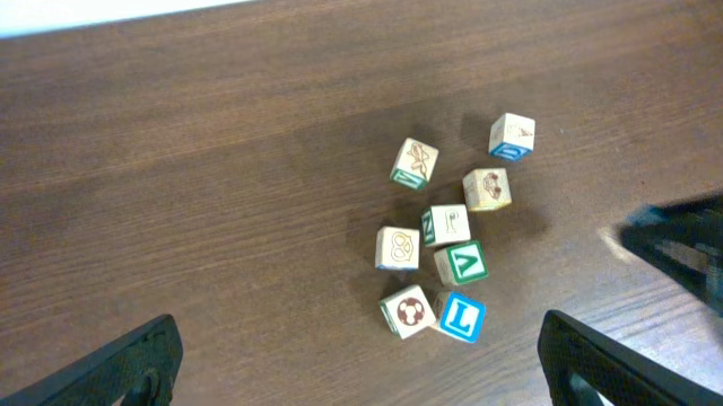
| the blue-and-white-topped block at 460,311 separation from fingertips (cm) | 20.9 |
